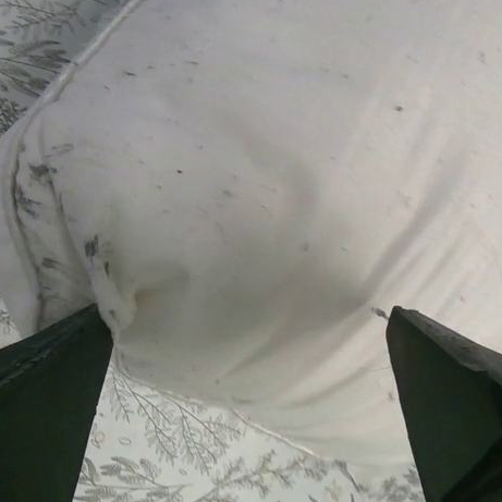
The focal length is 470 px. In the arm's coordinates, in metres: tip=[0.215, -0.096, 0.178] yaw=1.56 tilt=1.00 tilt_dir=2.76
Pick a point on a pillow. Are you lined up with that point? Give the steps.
Pillow: at (296, 162)
Going straight down, the gripper lands at: (247, 318)
Gap right in the picture: about 0.011 m
Gap up in the picture: about 0.050 m
Picture right, in the arm's axes = (cos(yaw), sin(yaw)) = (cos(1.56), sin(1.56)) = (0.011, 1.000)
Picture up, in the arm's axes = (-sin(yaw), cos(yaw)) = (-1.000, 0.011)
Move = gap right * picture right + gap up * picture up = 0.011 * (0.011, 1.000) + 0.050 * (-1.000, 0.011) = (-0.050, 0.012) m
New position = tip + move = (0.215, -0.096) + (-0.050, 0.012) = (0.165, -0.084) m
Length of the move = sqrt((-0.050)^2 + 0.012^2) = 0.051 m
Lined up (within 0.02 m)? 0.051 >= 0.02, so no
